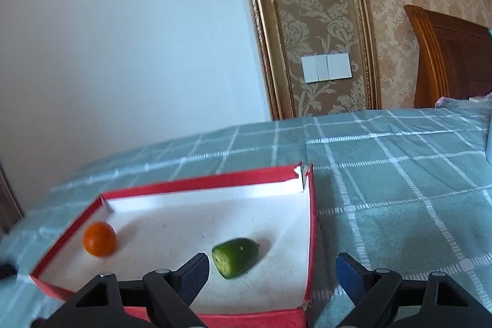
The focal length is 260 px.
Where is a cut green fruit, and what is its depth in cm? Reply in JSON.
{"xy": [235, 256], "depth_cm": 20.2}
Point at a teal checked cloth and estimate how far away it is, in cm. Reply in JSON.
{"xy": [413, 225], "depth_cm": 22.7}
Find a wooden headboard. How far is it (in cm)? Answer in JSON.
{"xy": [453, 59], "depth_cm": 76.7}
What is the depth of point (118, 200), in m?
0.342
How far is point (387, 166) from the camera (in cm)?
33.1
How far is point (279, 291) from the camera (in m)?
0.192
